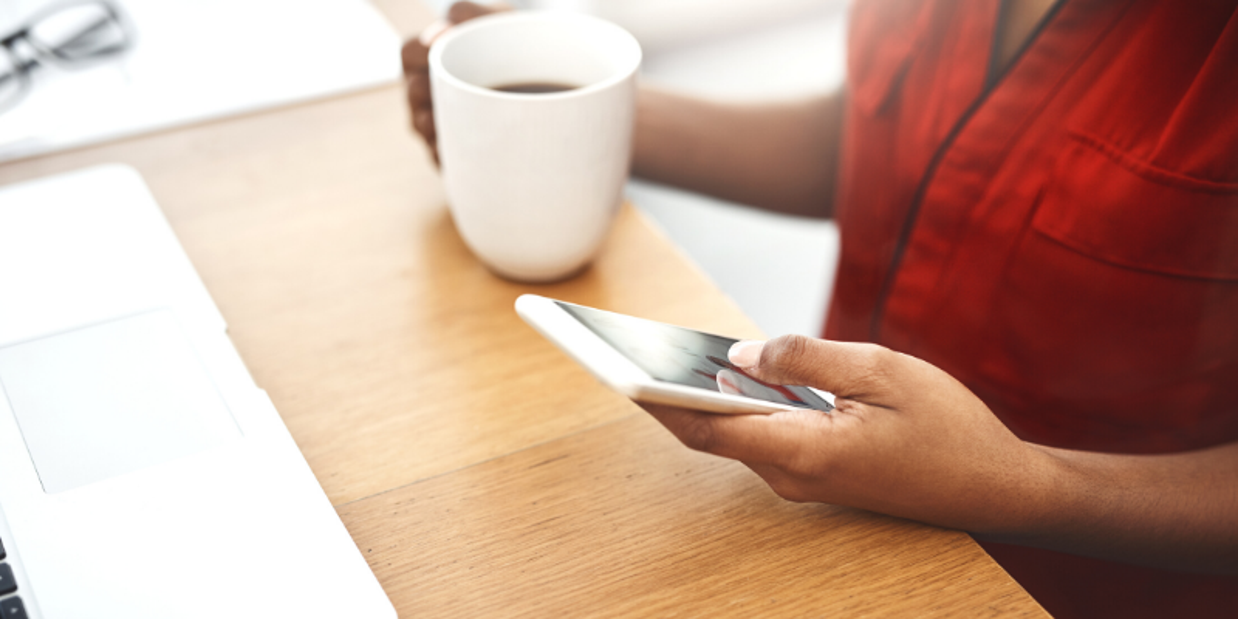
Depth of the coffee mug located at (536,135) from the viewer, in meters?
The depth is 0.473 m.

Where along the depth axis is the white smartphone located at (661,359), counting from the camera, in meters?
Roughly 0.380 m from the viewpoint.

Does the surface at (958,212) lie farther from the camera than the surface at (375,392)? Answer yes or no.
Yes.

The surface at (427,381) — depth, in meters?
Roughly 0.479 m from the viewpoint.

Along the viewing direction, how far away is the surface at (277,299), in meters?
0.517 m, roughly.

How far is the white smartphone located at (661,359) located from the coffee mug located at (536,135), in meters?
About 0.139 m.

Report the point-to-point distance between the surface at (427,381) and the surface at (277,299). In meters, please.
Estimated: 0.092 m.

